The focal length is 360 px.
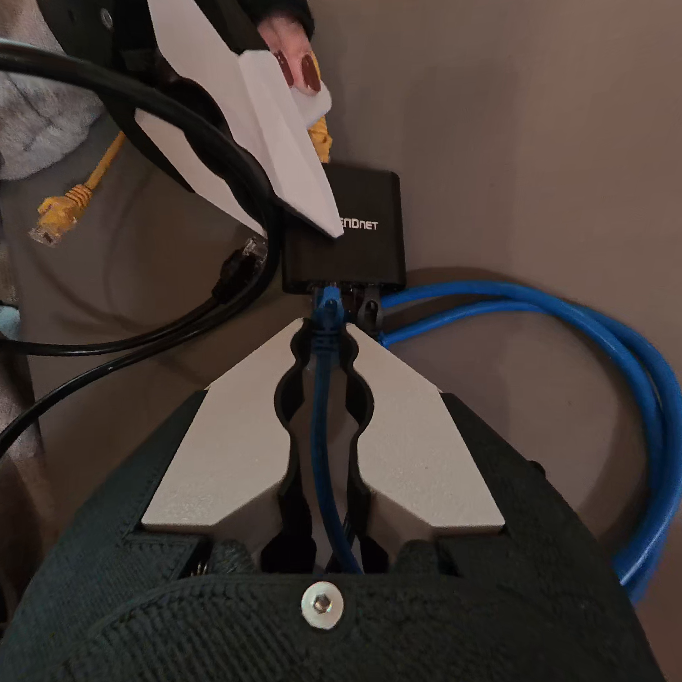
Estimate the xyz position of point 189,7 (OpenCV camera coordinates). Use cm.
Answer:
(-4.9, -10.6, 11.8)

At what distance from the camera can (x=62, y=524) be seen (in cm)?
21.7

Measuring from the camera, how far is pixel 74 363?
0.23m

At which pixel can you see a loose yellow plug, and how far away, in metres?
(58, 215), 0.205 metres

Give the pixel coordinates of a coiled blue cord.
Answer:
(642, 389)

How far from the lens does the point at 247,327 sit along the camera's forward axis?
0.645ft

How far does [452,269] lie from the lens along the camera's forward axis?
16.8cm

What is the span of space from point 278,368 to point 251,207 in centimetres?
9.0

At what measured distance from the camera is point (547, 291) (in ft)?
0.51

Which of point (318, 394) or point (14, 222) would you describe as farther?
point (14, 222)

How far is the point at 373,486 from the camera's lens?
0.07 metres

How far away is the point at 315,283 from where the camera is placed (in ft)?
0.48

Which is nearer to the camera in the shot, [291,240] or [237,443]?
[237,443]

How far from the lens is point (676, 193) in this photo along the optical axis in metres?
0.15

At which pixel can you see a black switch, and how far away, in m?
(361, 249), 0.152 m

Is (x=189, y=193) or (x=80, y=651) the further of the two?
(x=189, y=193)

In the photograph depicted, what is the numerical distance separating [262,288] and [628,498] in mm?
173

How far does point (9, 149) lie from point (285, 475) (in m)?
0.31

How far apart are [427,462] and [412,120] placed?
0.17 meters

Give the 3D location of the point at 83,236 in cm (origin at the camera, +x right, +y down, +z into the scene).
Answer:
(-17.7, -7.1, 24.4)
